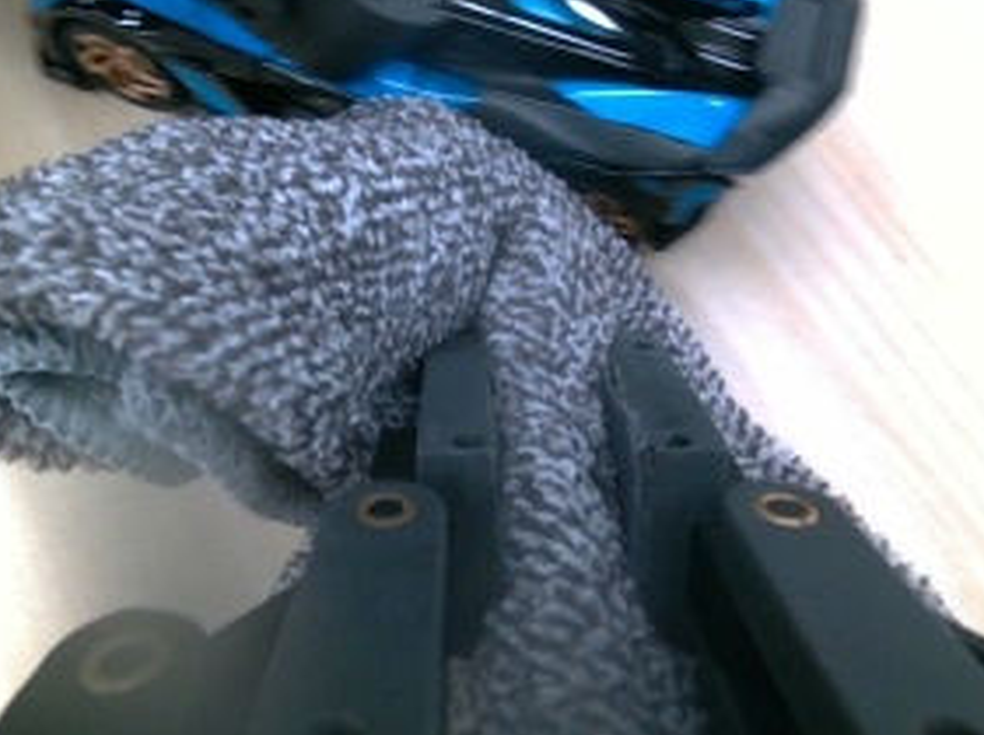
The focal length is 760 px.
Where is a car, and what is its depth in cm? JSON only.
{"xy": [555, 29], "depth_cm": 11.9}
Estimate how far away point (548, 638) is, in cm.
6.5
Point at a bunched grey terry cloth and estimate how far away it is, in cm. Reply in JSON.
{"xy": [239, 292], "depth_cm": 6.5}
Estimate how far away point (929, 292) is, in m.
0.138
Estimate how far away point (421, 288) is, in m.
0.078
